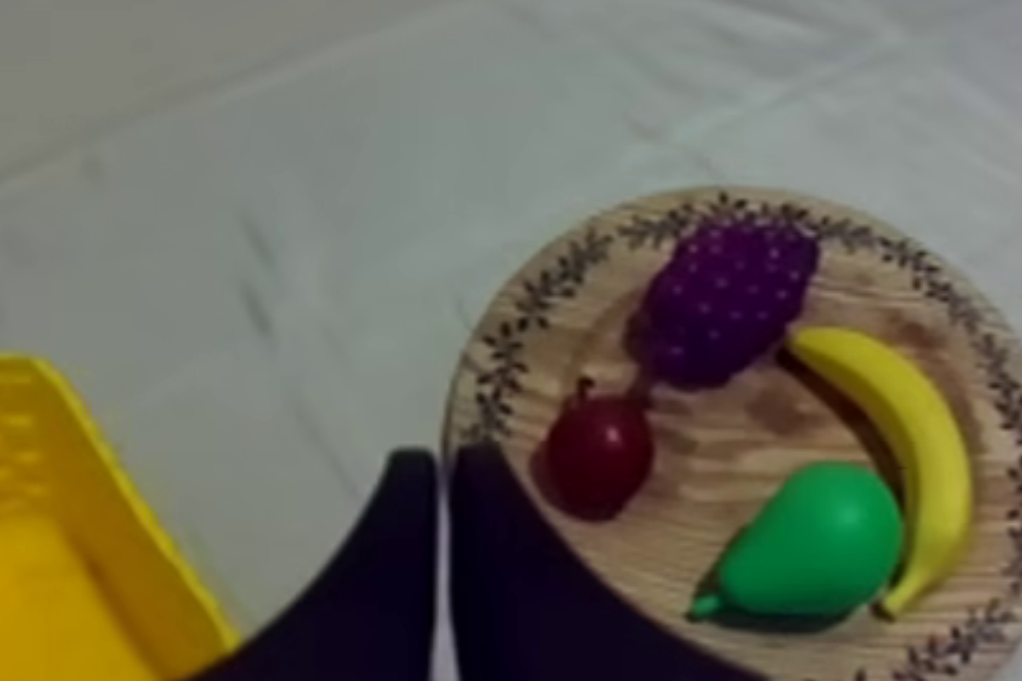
Grasp planning: width of the red fruit at (600,445)?

4.9 cm

What depth does the camera see the banana at?

46.1 cm

